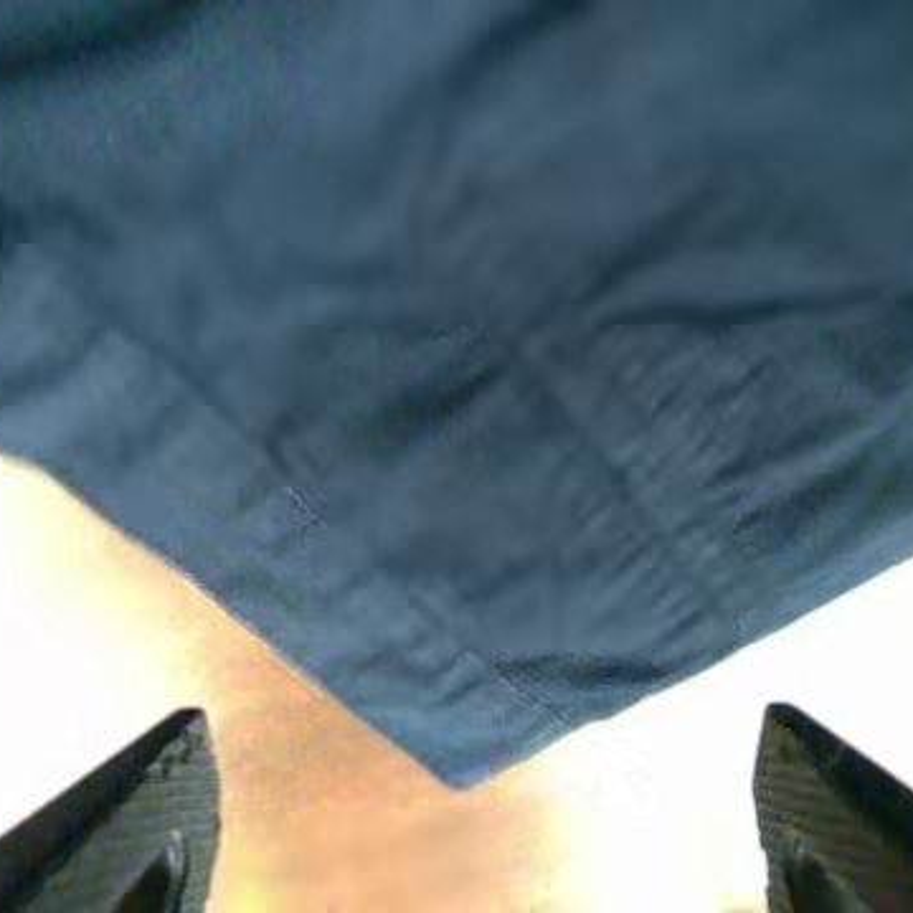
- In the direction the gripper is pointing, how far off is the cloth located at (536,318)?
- 105 mm
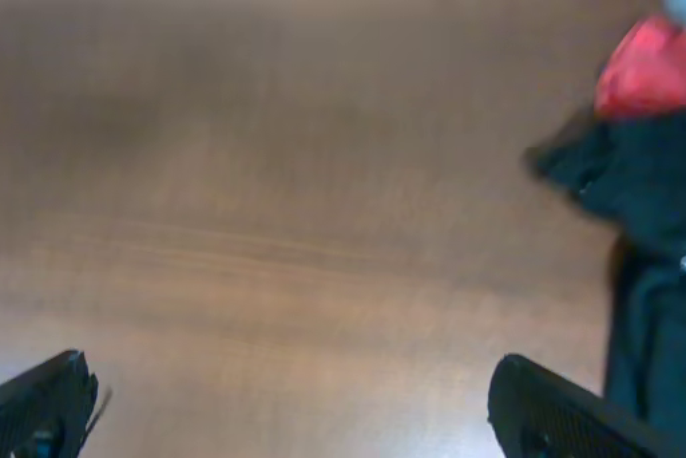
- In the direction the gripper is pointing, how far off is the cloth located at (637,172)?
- 254 mm
